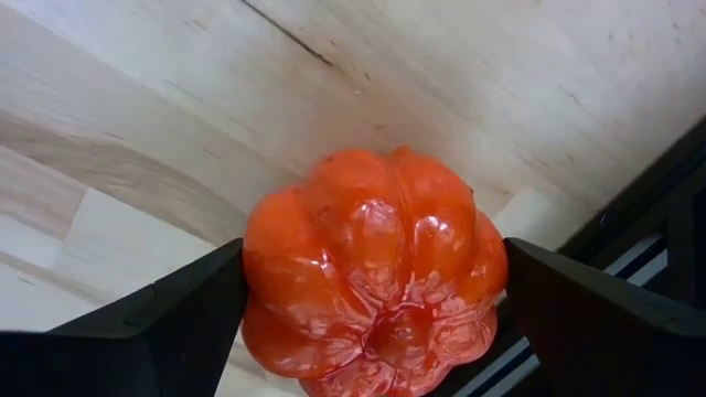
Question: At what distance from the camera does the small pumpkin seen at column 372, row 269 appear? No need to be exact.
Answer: 8 cm

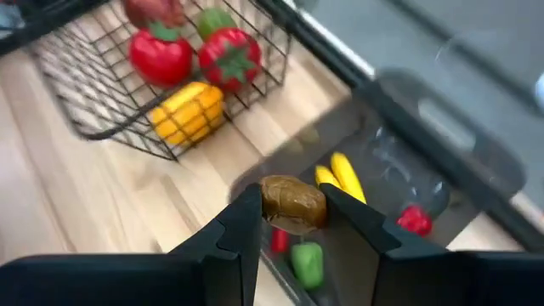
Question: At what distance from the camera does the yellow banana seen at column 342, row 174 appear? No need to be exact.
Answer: 27 cm

